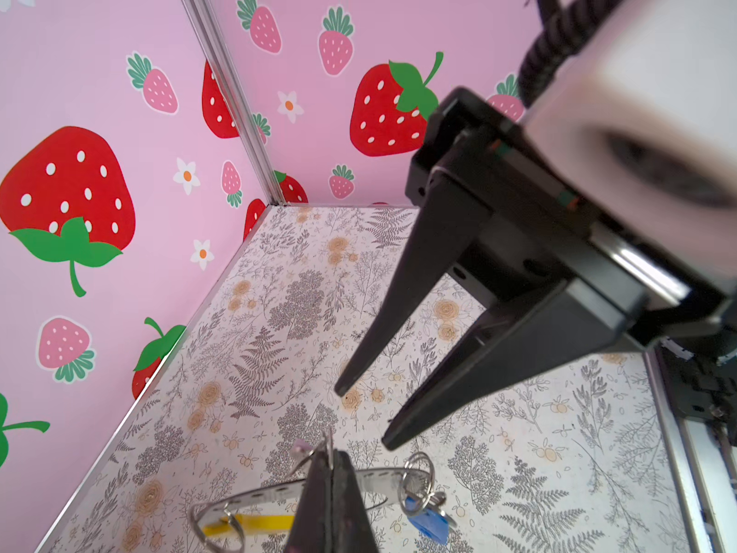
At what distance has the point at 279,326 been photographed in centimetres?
54.7

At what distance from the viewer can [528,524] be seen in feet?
1.114

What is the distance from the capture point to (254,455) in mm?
409

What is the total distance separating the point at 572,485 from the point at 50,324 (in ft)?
2.261

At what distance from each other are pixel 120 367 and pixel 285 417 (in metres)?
0.310

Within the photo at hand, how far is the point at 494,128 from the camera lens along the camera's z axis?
10.7cm

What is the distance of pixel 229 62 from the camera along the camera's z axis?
631 mm

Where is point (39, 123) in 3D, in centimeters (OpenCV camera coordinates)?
(-43.2, -18.9, 36.5)

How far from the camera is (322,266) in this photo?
63.1cm

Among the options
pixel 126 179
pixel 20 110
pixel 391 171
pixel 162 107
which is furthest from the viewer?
pixel 391 171

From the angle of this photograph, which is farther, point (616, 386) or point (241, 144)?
point (241, 144)

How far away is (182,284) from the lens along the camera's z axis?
590mm

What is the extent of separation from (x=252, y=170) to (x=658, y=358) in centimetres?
82.1

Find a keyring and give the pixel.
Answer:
(374, 478)

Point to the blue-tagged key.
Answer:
[427, 520]

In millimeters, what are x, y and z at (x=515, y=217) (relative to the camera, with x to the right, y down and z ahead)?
(43, -16, 99)

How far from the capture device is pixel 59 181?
38.8cm

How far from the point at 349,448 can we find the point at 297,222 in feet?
1.638

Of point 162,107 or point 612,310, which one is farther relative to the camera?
point 162,107
